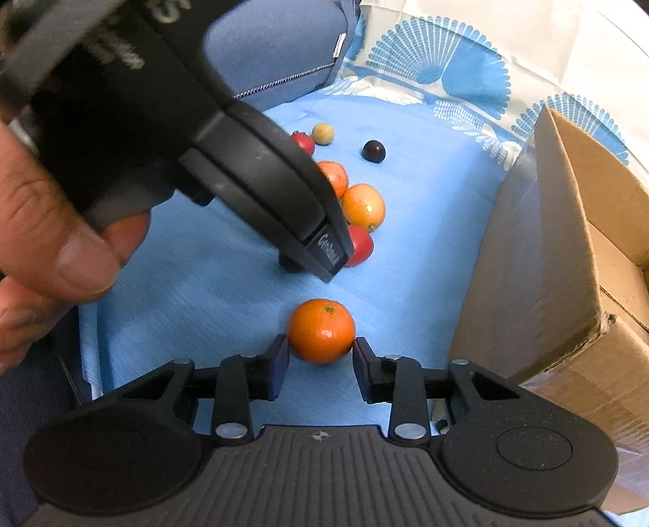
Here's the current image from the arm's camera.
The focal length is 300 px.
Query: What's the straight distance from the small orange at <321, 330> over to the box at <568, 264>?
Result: Around 4.4in, point to point.
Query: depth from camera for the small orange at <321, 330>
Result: I'd estimate 5.1in.
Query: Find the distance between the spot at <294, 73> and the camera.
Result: Its depth is about 15.4in.
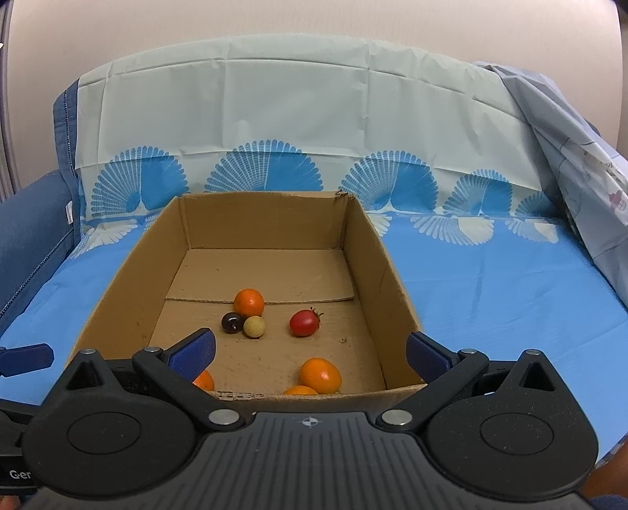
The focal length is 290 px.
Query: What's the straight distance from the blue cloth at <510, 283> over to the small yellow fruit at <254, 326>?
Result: Around 18.7in, point to point.
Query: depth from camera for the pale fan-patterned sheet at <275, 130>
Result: I'd estimate 23.3in.
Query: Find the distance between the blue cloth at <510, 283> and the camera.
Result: Its depth is about 18.6in.
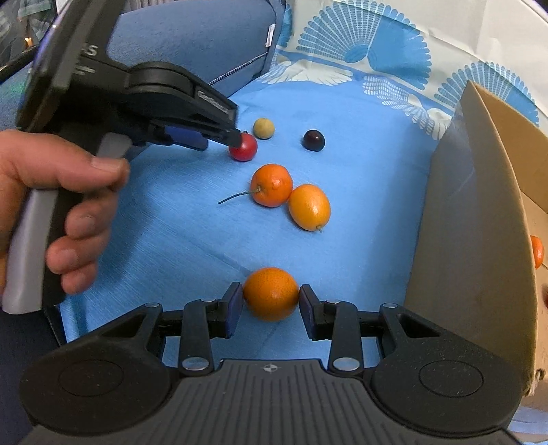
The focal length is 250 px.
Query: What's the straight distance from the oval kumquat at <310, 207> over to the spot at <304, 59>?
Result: Around 16.6in, point to point.
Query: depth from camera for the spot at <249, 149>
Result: I'd estimate 10.3in.
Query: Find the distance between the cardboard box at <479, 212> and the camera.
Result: Its depth is about 4.9in.
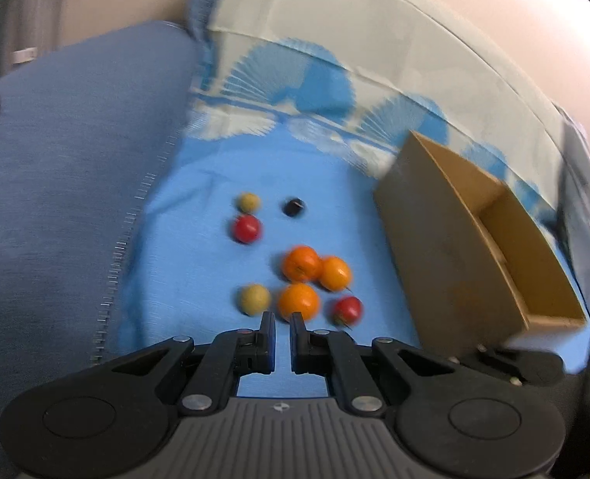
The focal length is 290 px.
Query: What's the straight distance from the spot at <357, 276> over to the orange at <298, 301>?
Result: Around 4.7in, point to point.
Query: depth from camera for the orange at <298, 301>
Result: I'd estimate 10.0in.
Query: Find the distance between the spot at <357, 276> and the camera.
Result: Its depth is about 13.7in.
